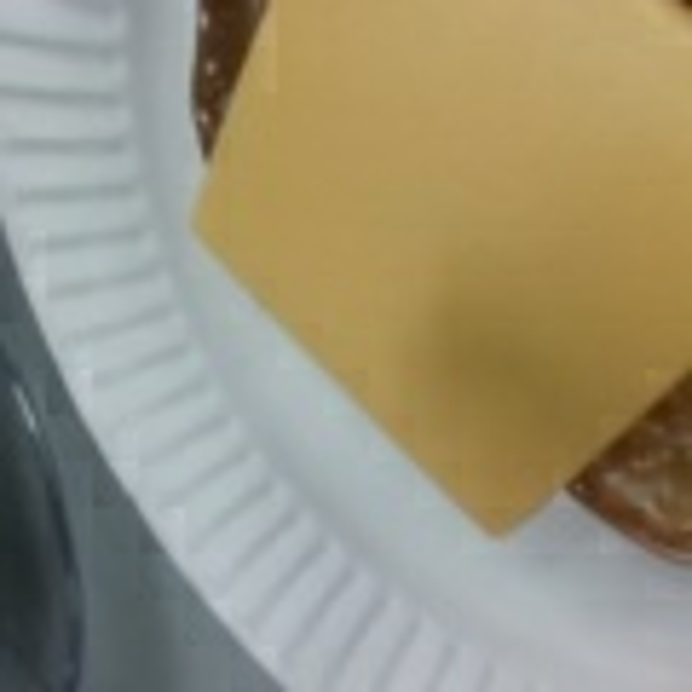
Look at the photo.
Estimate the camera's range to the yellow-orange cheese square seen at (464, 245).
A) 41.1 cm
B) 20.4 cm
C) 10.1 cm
C
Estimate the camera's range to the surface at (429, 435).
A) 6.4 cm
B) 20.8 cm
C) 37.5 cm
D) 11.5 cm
D
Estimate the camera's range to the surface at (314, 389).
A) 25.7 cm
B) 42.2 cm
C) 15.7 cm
C
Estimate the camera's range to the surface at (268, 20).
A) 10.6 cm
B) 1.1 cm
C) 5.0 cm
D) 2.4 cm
A
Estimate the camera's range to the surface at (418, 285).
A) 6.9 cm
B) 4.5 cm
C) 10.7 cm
C
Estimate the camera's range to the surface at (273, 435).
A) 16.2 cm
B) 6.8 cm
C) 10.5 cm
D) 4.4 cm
A
